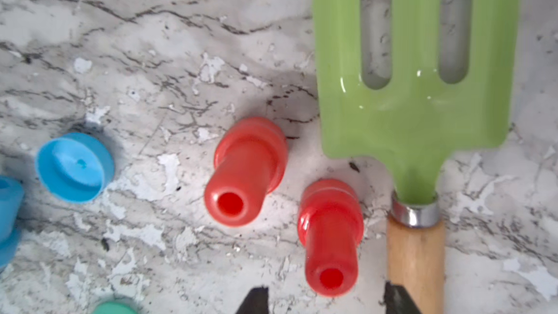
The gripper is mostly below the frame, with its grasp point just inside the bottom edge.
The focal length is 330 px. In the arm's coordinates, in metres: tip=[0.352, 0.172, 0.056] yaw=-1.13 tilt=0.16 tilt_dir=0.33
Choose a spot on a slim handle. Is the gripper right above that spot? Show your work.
Slim handle: at (414, 247)
Going straight down, the gripper lands at: (319, 281)
Gap right in the picture ≈ 0.035 m
Gap up in the picture ≈ 0.000 m
Picture right, in the arm's axes = (cos(yaw), sin(yaw)) = (cos(-1.13), sin(-1.13)) = (0.427, -0.904)
Picture up, in the arm's axes = (-sin(yaw), cos(yaw)) = (0.904, 0.427)
Move = gap right × picture right + gap up × picture up = 0.035 × (0.427, -0.904) + 0.000 × (0.904, 0.427) = (0.015, -0.032) m
Goal = tip + move = (0.352, 0.172) + (0.015, -0.032) = (0.367, 0.140) m
Length of the move = √(0.015² + (-0.032)²) = 0.035 m
Lined up (within 0.02 m)? 0.035 ≥ 0.02, so no
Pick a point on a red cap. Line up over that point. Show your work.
Red cap: at (330, 223)
Going straight down, the gripper lands at: (319, 281)
Gap right in the picture ≈ 0.004 m
Gap up in the picture ≈ 0.011 m
Picture right, in the arm's axes = (cos(yaw), sin(yaw)) = (cos(-1.13), sin(-1.13)) = (0.427, -0.904)
Picture up, in the arm's axes = (-sin(yaw), cos(yaw)) = (0.904, 0.427)
Move = gap right × picture right + gap up × picture up = 0.004 × (0.427, -0.904) + 0.011 × (0.904, 0.427) = (0.012, 0.001) m
Goal = tip + move = (0.352, 0.172) + (0.012, 0.001) = (0.364, 0.173) m
Length of the move = √(0.012² + 0.001²) = 0.012 m
Already lined up (within 0.02 m)? 0.012 < 0.02, so yes
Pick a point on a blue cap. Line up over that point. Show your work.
Blue cap: at (75, 166)
Going straight down, the gripper lands at: (319, 281)
Gap right in the picture ≈ -0.100 m
Gap up in the picture ≈ 0.021 m
Picture right, in the arm's axes = (cos(yaw), sin(yaw)) = (cos(-1.13), sin(-1.13)) = (0.427, -0.904)
Picture up, in the arm's axes = (-sin(yaw), cos(yaw)) = (0.904, 0.427)
Move = gap right × picture right + gap up × picture up = -0.100 × (0.427, -0.904) + 0.021 × (0.904, 0.427) = (-0.024, 0.099) m
Goal = tip + move = (0.352, 0.172) + (-0.024, 0.099) = (0.328, 0.271) m
Length of the move = √((-0.024)² + 0.099²) = 0.102 m
Already lined up (within 0.02 m)? 0.102 ≥ 0.02, so no
